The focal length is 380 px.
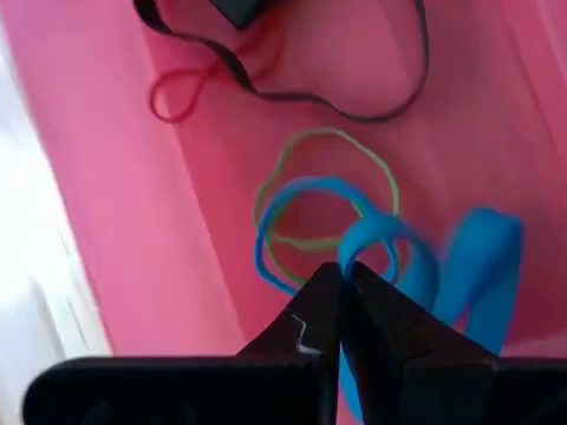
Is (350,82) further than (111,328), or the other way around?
(111,328)

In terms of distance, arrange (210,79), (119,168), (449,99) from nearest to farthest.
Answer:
(449,99), (210,79), (119,168)

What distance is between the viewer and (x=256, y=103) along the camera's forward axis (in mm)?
180

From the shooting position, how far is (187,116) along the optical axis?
7.52 inches

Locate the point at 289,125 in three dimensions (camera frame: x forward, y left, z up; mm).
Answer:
(176, -3, 40)

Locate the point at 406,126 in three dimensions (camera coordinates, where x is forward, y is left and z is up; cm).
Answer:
(16.0, -5.3, 3.7)

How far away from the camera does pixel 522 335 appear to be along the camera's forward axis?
5.93 inches

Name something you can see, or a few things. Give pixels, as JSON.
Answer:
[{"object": "blue rubber band", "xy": [483, 255]}, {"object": "yellow-green band", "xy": [378, 158]}]

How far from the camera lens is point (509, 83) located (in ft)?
0.482

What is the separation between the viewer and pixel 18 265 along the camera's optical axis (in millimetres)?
234

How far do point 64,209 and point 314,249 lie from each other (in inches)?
5.70

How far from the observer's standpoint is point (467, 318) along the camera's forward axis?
0.139 metres

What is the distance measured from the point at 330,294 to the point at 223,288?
119mm

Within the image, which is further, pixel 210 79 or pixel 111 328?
pixel 111 328

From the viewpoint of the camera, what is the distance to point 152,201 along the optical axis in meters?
0.203

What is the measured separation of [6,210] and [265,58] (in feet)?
0.581

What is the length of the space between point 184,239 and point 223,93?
74 millimetres

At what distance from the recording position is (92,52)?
20.8 cm
